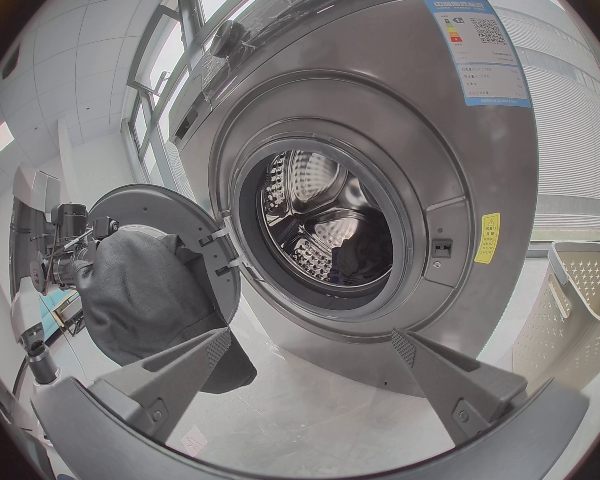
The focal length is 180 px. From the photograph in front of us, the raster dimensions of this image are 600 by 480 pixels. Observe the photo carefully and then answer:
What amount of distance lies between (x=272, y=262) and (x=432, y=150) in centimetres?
36.5

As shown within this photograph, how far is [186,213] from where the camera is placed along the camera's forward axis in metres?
0.32

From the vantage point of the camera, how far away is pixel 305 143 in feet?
0.62

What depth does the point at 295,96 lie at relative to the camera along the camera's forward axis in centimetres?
16.3

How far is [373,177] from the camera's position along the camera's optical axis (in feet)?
0.54

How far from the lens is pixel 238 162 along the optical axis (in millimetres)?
271

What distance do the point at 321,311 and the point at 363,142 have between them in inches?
11.89

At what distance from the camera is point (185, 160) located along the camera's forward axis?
0.35 metres

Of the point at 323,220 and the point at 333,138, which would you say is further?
the point at 323,220

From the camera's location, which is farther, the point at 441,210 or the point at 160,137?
the point at 160,137

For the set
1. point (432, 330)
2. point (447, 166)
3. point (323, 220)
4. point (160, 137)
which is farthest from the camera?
point (160, 137)

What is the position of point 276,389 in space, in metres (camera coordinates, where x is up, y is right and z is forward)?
(-0.490, -0.081, 0.459)

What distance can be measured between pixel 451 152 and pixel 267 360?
755 millimetres

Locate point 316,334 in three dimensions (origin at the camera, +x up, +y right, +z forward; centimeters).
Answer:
(-22.6, 3.8, 38.4)

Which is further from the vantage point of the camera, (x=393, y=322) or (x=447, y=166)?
(x=393, y=322)

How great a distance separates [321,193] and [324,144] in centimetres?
36.2

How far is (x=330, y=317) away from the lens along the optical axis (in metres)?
0.32

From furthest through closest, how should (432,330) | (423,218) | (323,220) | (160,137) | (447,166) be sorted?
(160,137)
(323,220)
(432,330)
(423,218)
(447,166)

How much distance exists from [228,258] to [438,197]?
389 millimetres

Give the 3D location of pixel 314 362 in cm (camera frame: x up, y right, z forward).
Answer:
(-40.3, 4.6, 50.0)

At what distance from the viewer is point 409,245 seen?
0.17m

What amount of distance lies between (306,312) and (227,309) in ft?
0.65

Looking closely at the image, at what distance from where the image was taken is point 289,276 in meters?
0.41
